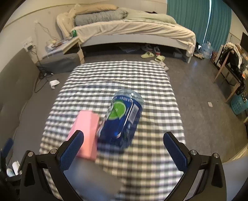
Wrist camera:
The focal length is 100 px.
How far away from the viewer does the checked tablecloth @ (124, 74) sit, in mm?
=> 322 mm
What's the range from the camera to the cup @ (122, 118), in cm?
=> 15.9 cm
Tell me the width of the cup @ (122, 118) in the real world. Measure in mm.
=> 62 mm
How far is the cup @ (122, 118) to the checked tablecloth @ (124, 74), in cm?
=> 20.7 cm
